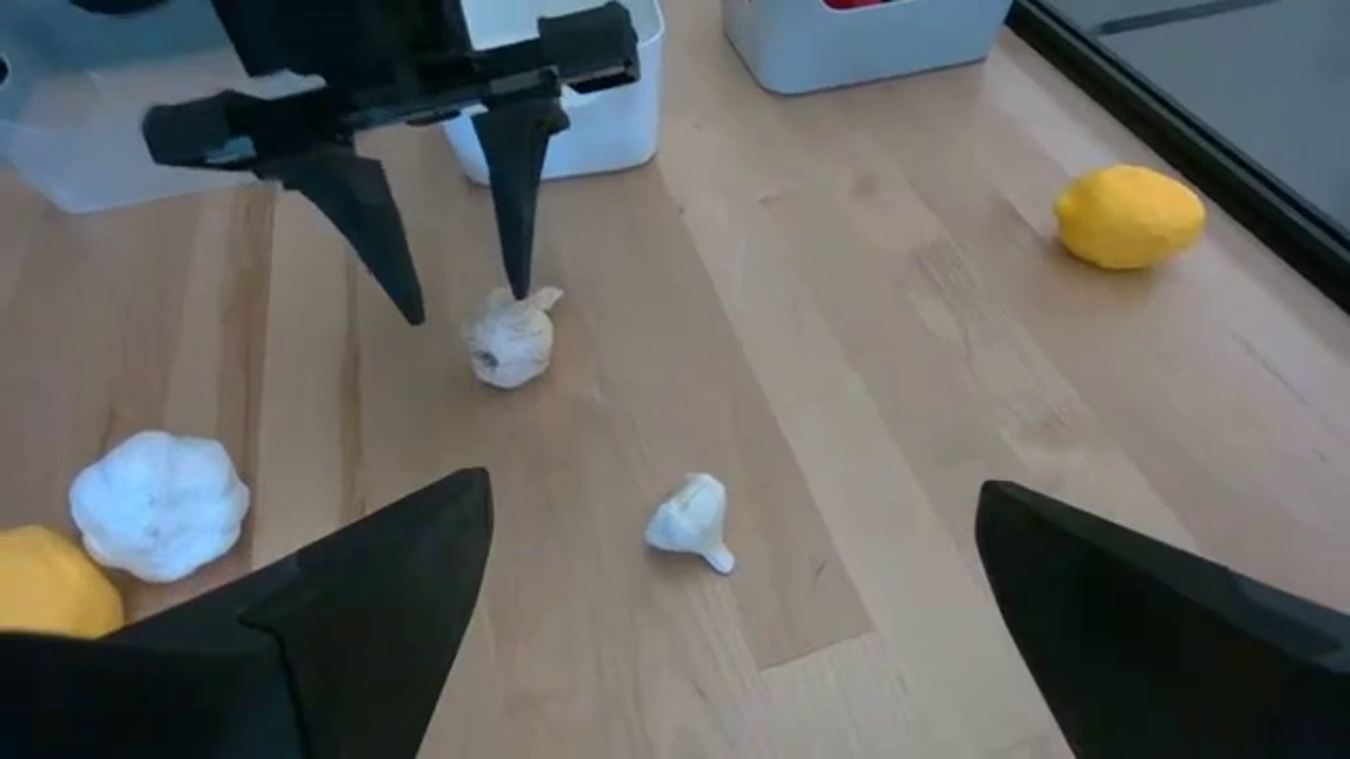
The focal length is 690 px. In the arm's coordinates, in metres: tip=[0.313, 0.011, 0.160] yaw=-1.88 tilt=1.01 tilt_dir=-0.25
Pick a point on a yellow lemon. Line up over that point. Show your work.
Yellow lemon: at (1131, 213)
Going straight down, the gripper lands at: (751, 720)
Offset right in the picture: about 0.202 m
Offset up in the picture: about 0.223 m
Picture right, in the arm's axes = (cos(yaw), sin(yaw)) = (cos(-1.88), sin(-1.88)) = (-0.304, -0.953)
Picture up, in the arm's axes = (-sin(yaw), cos(yaw)) = (0.953, -0.304)
Move = offset right * picture right + offset up * picture up = 0.202 * (-0.304, -0.953) + 0.223 * (0.953, -0.304) = (0.151, -0.260) m
Target = tip + move = (0.313, 0.011) + (0.151, -0.260) = (0.464, -0.249) m
Distance to move = sqrt(0.151^2 + (-0.260)^2) = 0.301 m
Lined up already (within 0.02 m)? 0.301 >= 0.02, so no
